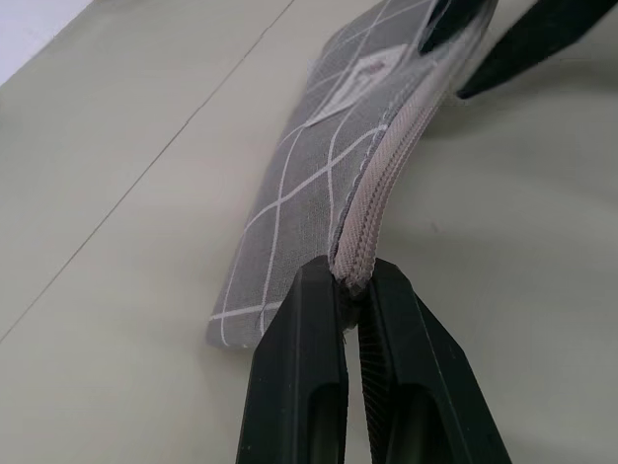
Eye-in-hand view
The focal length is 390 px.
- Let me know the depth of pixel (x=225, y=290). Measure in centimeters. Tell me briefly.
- Measured from the camera, pixel (x=225, y=290) is 18.0cm away.
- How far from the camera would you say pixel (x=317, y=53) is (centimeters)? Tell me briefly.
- The camera sees pixel (x=317, y=53) at a depth of 27.5cm.
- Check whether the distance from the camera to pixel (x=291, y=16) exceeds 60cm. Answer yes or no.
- No
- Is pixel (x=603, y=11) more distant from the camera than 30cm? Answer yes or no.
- No
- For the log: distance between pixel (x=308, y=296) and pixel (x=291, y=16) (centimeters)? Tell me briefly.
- The distance separating pixel (x=308, y=296) and pixel (x=291, y=16) is roughly 31.4cm.
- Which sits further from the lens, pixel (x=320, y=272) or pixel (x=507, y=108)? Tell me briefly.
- As for pixel (x=507, y=108) and pixel (x=320, y=272), the farther away is pixel (x=507, y=108).
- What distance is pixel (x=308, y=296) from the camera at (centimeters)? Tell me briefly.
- The camera is separated from pixel (x=308, y=296) by 7.2cm.
